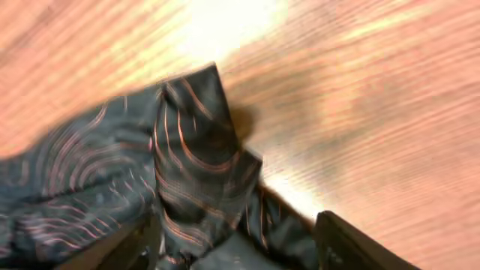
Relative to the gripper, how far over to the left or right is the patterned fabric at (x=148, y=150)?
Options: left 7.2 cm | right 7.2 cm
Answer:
left 7.2 cm
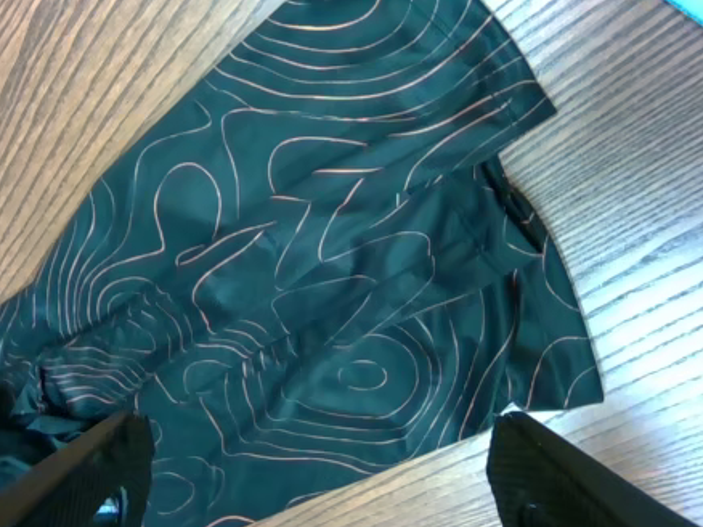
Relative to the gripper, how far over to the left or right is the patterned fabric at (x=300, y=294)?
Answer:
Left 1.2 cm
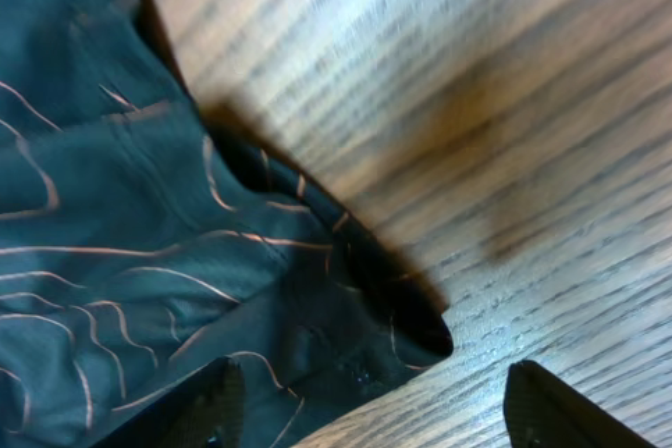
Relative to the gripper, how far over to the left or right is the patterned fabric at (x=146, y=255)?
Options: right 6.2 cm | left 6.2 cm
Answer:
left 6.2 cm
